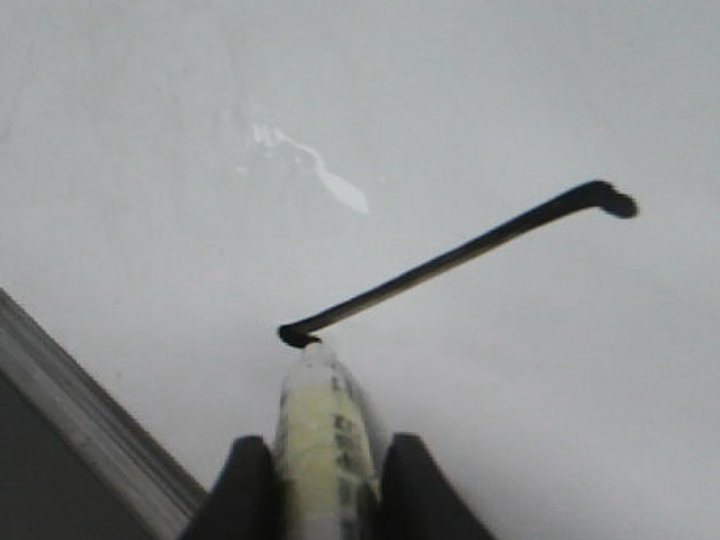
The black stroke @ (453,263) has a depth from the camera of 0.170 metres.
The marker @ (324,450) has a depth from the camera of 0.109 metres.
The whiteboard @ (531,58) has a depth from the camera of 0.162 metres.
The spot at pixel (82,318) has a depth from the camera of 0.222 metres.
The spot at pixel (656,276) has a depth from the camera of 0.151 metres.
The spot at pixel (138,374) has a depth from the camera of 0.211 metres.
